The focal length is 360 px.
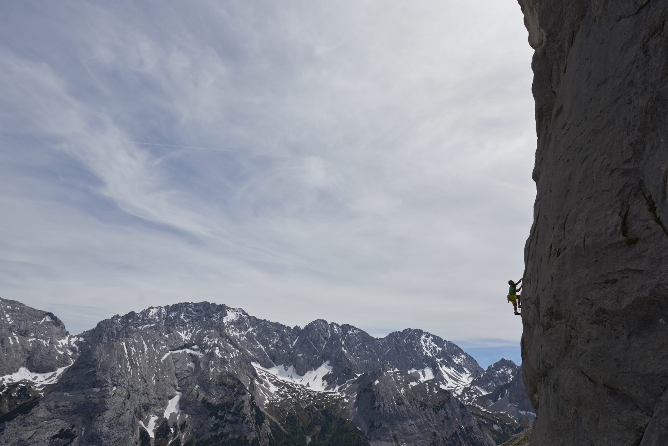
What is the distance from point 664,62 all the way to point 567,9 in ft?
31.1

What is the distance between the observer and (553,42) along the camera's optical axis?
67.4 ft

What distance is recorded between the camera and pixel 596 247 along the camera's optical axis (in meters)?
13.4

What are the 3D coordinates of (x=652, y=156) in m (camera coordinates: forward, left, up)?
(11.58, -10.31, 2.14)

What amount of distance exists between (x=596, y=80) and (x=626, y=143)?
153 inches

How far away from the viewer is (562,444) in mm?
14609

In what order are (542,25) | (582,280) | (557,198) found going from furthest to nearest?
1. (542,25)
2. (557,198)
3. (582,280)

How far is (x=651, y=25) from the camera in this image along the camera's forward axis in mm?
12227

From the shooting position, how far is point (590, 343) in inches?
535

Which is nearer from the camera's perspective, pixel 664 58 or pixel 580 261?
pixel 664 58

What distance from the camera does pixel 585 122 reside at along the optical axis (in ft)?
50.9

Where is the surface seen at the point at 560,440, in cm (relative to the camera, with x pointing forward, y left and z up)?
(1486, -940, -905)

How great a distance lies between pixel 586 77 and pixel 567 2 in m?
5.59

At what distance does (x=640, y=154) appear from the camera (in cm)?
1213

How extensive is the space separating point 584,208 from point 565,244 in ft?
5.91

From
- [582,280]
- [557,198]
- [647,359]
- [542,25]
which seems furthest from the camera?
[542,25]

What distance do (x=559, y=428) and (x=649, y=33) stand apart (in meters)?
15.5

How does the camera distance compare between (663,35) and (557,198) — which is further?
(557,198)

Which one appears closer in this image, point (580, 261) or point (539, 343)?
point (580, 261)

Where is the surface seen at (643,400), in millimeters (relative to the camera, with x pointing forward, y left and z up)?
(10867, -9423, -5388)

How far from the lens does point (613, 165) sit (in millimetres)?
13250

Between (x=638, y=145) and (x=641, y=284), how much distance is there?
4731mm

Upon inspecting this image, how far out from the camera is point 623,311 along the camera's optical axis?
11883mm
